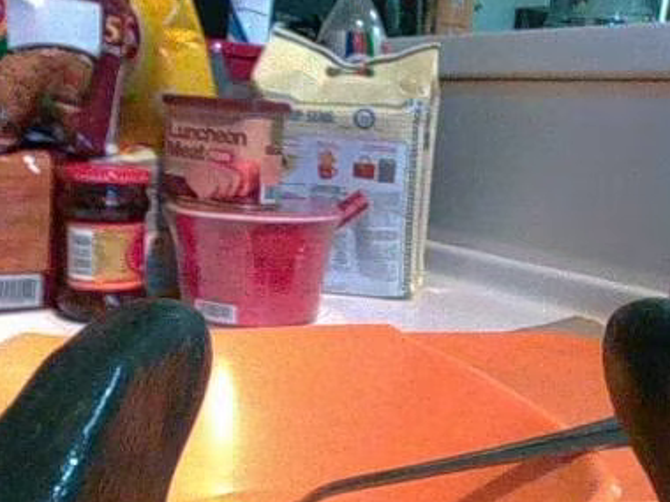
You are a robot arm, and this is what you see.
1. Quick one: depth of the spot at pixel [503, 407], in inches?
Somewhere near 9.6in.
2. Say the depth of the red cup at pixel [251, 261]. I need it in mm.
The depth is 490mm.
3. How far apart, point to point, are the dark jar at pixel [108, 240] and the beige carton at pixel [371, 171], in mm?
About 221mm.
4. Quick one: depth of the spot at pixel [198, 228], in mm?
About 495mm from the camera.
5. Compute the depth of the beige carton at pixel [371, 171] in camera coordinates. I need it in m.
I'd estimate 0.596m.
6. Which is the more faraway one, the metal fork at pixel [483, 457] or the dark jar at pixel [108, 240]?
I'd go with the dark jar.
